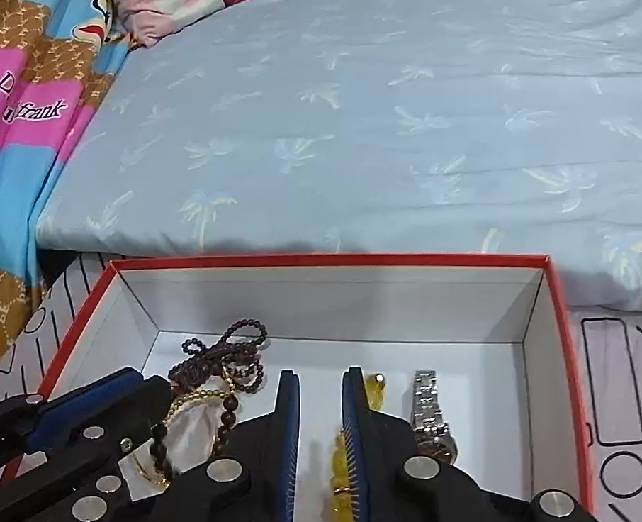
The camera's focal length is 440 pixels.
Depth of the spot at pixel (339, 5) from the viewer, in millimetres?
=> about 605 mm
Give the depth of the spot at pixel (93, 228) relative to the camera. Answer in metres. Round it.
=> about 0.31 m
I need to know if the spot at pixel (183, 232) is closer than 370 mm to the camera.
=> yes
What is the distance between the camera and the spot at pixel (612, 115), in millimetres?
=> about 295 mm
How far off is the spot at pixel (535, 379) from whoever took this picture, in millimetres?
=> about 188 mm
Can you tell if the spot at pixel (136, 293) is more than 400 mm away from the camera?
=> no
